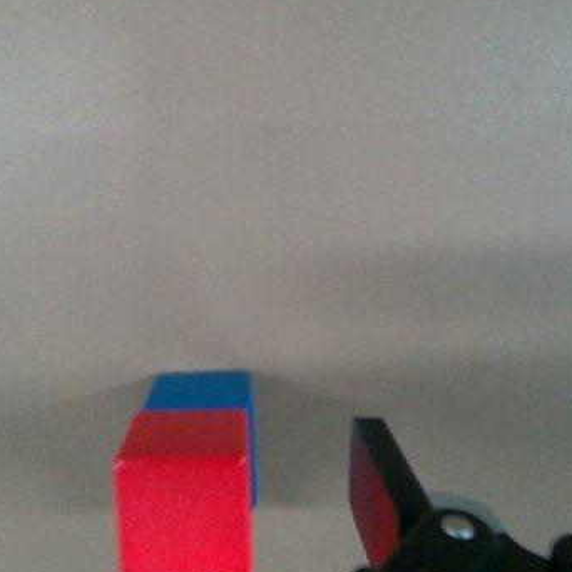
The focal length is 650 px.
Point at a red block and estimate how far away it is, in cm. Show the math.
Pixel: (181, 469)
Edges: (116, 499), (250, 496)
Size in the image = √((250 − 116)² + (499 − 496)²) = 134 px
Real size ≈ 4.7 cm
Distance from the camera = focal length × real size ÷ size in the image = 650 × 4.7 ÷ 134 = 22.8 cm
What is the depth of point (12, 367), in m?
0.332
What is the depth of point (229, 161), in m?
0.320
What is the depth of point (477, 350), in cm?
31.9
